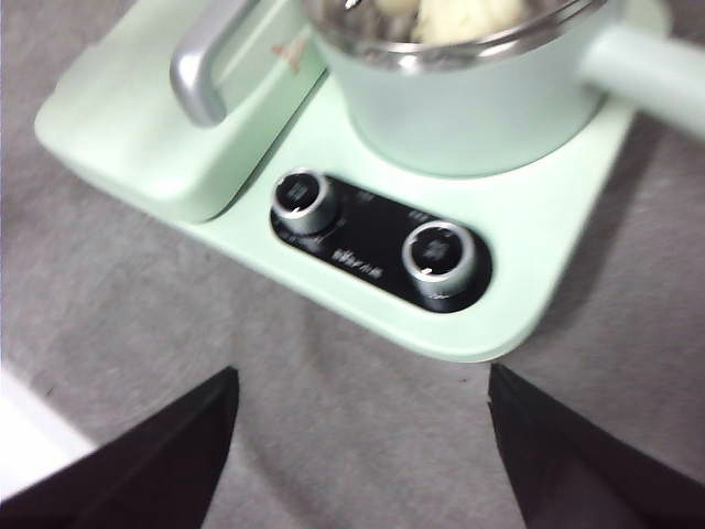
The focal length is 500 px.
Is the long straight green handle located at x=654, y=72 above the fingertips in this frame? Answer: yes
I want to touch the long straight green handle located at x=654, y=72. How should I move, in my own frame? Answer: 11.7 cm right, 7.1 cm up and 11.0 cm forward
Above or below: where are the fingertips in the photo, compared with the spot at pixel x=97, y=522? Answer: above
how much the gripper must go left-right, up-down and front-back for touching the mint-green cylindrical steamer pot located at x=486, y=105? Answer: 5.5 cm right, 5.7 cm up and 12.8 cm forward
